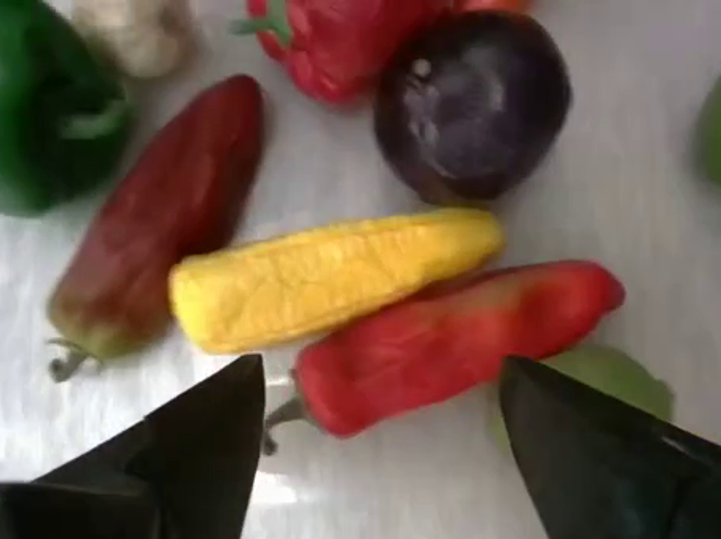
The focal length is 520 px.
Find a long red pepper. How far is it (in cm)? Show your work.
Pixel: (457, 341)
Edge pixels: (305, 396), (613, 275)
Apparent span = sqrt((613 - 305)^2 + (396 - 275)^2) = 331 px
Actual span: about 11.0 cm
Distance from the camera = focal length * actual span / apparent span = 520 * 11.0 / 331 = 17.3 cm
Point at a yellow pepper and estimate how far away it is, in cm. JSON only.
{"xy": [330, 282], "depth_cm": 16.2}
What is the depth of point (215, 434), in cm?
7.4
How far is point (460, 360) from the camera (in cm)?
16.1
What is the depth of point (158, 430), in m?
0.071
